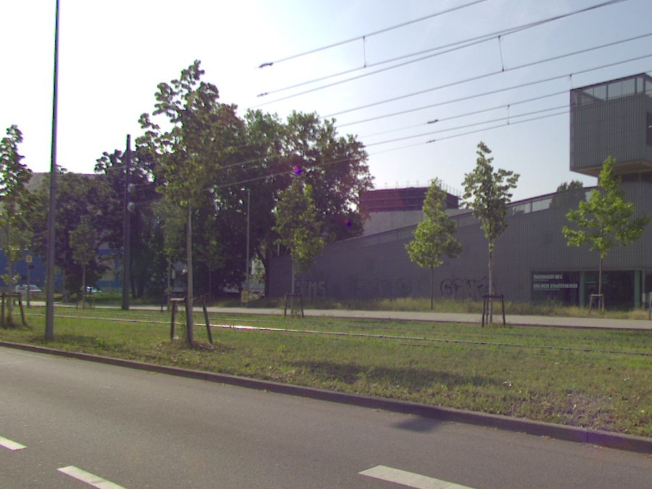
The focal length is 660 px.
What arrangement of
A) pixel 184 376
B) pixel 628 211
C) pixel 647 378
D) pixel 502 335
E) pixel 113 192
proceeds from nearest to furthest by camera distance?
1. pixel 647 378
2. pixel 184 376
3. pixel 502 335
4. pixel 628 211
5. pixel 113 192

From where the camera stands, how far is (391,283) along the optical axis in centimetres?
5122

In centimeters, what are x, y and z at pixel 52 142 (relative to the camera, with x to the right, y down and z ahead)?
(-633, -232, 1649)

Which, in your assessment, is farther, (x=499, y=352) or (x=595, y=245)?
(x=595, y=245)

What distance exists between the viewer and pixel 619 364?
978 centimetres

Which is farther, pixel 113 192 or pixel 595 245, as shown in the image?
pixel 113 192

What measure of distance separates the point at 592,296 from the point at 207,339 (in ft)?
74.8

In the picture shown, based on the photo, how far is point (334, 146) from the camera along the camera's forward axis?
7335cm

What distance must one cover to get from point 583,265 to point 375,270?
60.2 feet

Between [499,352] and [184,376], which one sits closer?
[184,376]

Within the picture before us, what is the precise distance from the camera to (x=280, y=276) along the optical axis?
62861 mm

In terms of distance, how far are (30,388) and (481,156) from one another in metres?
15.5

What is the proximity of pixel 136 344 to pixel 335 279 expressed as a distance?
41512 mm

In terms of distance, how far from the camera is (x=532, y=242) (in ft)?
136

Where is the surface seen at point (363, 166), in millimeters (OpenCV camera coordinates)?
(4402, -8629, 76197)

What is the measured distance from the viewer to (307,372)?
9729mm

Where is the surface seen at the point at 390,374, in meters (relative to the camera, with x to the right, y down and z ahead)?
(0.94, 1.80, 9.39)

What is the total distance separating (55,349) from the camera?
1433 centimetres

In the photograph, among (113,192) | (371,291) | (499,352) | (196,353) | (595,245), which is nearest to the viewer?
(499,352)

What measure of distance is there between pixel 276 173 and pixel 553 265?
1432 inches

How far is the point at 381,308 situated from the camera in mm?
41883

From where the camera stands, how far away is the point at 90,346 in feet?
48.9

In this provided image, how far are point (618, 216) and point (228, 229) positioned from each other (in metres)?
37.8
